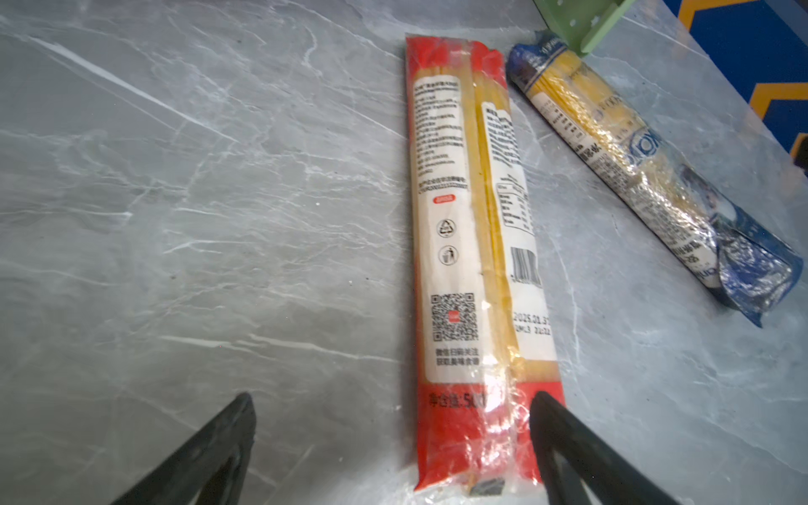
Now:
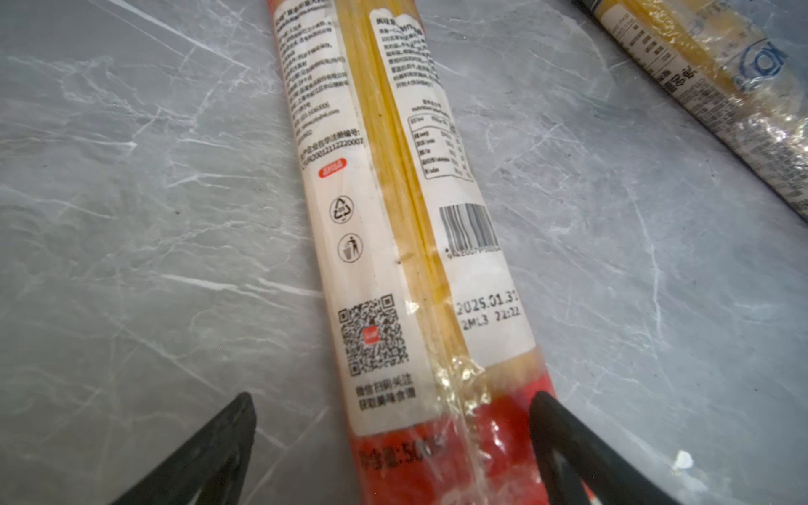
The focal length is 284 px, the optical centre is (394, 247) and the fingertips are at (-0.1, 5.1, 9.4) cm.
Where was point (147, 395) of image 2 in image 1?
[148, 449]
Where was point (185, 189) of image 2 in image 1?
[179, 255]
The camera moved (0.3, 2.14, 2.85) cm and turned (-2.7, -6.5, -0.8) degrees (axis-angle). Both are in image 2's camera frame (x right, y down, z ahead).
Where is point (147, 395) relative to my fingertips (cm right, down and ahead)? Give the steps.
Same point in image 1: (148, 449)
Lens distortion: small
Without the rotation = (148, 449) rotated by (2.7, 6.5, 0.8) degrees = (203, 411)
Shift in x = 203 - 147 = 56 px
Pixels from centre = 203 - 394 = -191 px
Depth = (focal length * move right - pixels from centre * move ahead) / shift = (284 * 0.3 - (-191) * 2.85) / 56 = (85.2 - (-544.35)) / 56 = 629.55 / 56 = 11.2 cm
Right of the camera ≈ -9.8 cm
Down from the camera ≈ 5.5 cm
From the fingertips = (right, down, depth) - fingertips = (-9.8, 5.5, 11.2) - (-0.1, 5.1, 9.4) = (-9.7, 0.4, 1.8) cm
Would the fingertips close on that exact spot? no
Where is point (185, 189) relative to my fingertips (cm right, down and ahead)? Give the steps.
Same point in image 1: (179, 255)
Lens distortion: small, but non-square pixels can throw off triangulation
Estimated depth ≈ 13.7 cm
Right of the camera ≈ -10.1 cm
Down from the camera ≈ -2.6 cm
From the fingertips = (right, down, depth) - fingertips = (-10.1, -2.6, 13.7) - (-0.1, 5.1, 9.4) = (-10.0, -7.7, 4.3) cm
Would the fingertips close on that exact spot? no
